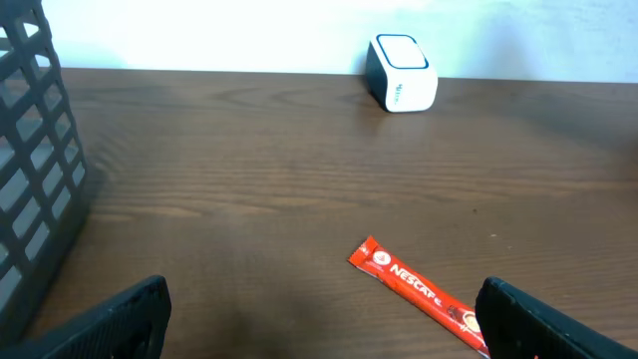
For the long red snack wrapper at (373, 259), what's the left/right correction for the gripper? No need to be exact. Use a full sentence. The side-to-side move that centers the gripper on the long red snack wrapper is 5 cm right.
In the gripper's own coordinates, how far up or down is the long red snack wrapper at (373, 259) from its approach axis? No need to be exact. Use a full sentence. The TCP, moving up or down in the gripper frame to center on the long red snack wrapper at (373, 259), needs to go 11 cm down.
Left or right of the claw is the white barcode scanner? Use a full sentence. The side of the gripper that the white barcode scanner is on is the right.
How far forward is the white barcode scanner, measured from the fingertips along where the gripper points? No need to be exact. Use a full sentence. The forward distance from the fingertips along the tool axis to the white barcode scanner is 43 cm.
